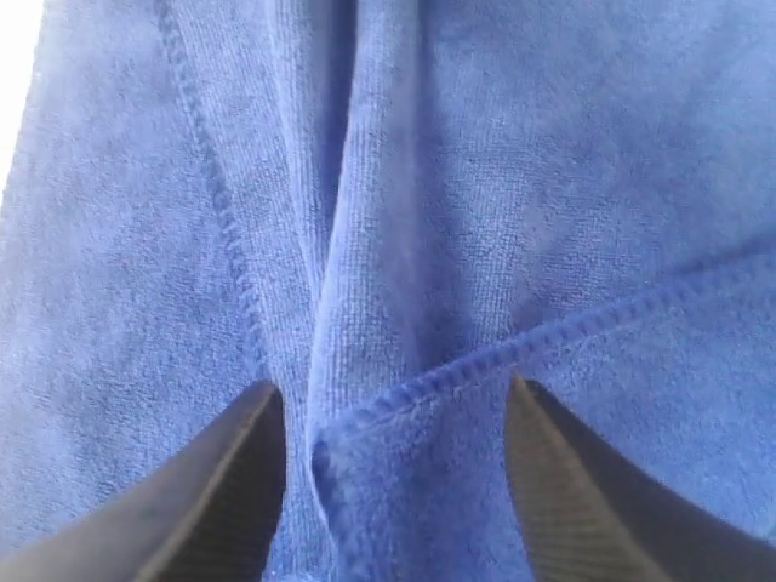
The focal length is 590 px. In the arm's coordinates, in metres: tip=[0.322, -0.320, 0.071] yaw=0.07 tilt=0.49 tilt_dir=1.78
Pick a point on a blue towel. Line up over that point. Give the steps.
Blue towel: pixel (582, 170)
Going straight down, the gripper lands at: (402, 403)
Error right in the image: about 0.050 m
Error up in the image: about 0.064 m
Image right, in the arm's axes = (cos(yaw), sin(yaw)) = (cos(0.07), sin(0.07)) = (0.998, 0.070)
Image up, in the arm's axes = (-sin(yaw), cos(yaw)) = (-0.070, 0.998)
Move = error right * image right + error up * image up = 0.050 * (0.998, 0.070) + 0.064 * (-0.070, 0.998) = (0.045, 0.067) m
New position = tip + move = (0.322, -0.320) + (0.045, 0.067) = (0.367, -0.253) m
Distance to move = sqrt(0.045^2 + 0.067^2) = 0.081 m
Lined up already (within 0.02 m)? 0.081 >= 0.02, so no
